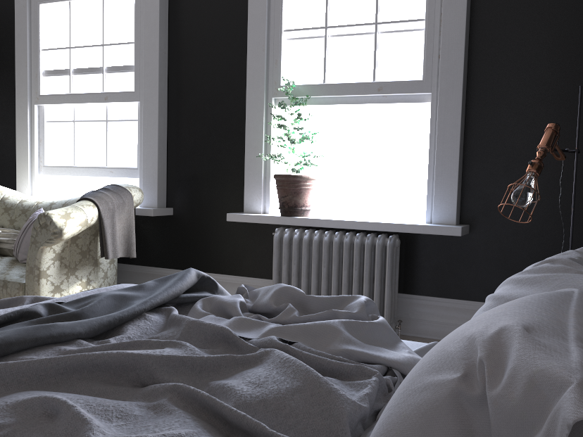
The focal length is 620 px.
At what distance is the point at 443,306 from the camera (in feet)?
15.8

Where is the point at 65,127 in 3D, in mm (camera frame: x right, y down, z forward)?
(-2310, -933, 6479)

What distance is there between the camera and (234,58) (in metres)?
5.59

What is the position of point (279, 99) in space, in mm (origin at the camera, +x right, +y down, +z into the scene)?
(-103, -1012, 5345)

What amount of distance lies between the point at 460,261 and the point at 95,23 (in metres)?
4.15

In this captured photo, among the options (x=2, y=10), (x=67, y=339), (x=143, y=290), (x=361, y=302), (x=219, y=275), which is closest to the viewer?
(x=67, y=339)

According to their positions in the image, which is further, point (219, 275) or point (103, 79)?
point (103, 79)

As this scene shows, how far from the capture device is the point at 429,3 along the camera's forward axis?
4.69 metres

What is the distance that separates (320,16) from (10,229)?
3361 mm

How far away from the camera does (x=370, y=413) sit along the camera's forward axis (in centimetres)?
162

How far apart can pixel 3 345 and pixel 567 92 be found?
4002mm

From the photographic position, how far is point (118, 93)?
6049mm

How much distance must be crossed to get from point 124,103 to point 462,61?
326 centimetres

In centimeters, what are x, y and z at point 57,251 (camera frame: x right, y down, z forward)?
(-168, 24, 454)

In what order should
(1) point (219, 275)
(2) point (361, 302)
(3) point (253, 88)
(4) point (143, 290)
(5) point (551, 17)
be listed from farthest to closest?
(1) point (219, 275)
(3) point (253, 88)
(5) point (551, 17)
(4) point (143, 290)
(2) point (361, 302)

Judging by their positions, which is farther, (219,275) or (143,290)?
(219,275)

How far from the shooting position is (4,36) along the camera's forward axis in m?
6.84

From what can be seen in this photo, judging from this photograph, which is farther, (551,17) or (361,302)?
(551,17)

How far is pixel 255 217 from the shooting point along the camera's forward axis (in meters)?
5.23

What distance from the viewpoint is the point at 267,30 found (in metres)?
5.30

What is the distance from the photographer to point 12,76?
22.4 feet

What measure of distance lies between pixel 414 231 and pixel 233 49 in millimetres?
2351

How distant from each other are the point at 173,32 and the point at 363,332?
4598 mm
